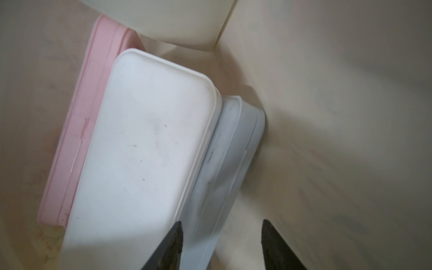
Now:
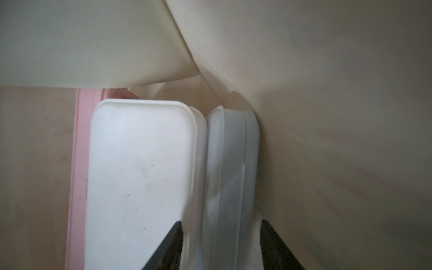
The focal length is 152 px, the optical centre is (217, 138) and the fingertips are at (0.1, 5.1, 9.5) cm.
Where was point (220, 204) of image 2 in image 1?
[217, 176]
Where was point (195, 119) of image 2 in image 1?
[216, 98]
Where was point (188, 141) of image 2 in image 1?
[205, 115]
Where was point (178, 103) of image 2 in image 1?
[206, 77]
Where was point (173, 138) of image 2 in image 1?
[192, 108]
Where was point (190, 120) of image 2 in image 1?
[212, 97]
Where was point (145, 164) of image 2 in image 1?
[159, 122]
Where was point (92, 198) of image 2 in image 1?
[97, 141]
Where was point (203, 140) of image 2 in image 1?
[216, 119]
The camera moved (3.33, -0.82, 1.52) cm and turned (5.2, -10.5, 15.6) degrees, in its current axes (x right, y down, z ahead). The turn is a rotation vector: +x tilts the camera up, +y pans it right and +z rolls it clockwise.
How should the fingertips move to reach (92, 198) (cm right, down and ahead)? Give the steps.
In image 1: (97, 141)
Lens distortion: small
With the camera's turn undone = (97, 141) rotated by (-5.2, 10.5, -15.6) degrees = (142, 179)
Disparity in x = 142 - 92 = 50 px
Pixels from centre = 142 - 217 = -75 px
Depth = (focal length * move right - pixels from centre * move ahead) / disparity = (152 * 3.33 - (-75) * 1.52) / 50 = (506.16 - (-114)) / 50 = 620.16 / 50 = 12.4 cm
Right of the camera ~ -10.2 cm
Down from the camera ~ 4.5 cm
From the fingertips = (right, down, depth) - fingertips = (-10.2, 4.5, 12.4) - (0.1, 5.1, 9.5) = (-10.3, -0.6, 2.9) cm
Would the fingertips close on that exact spot? no
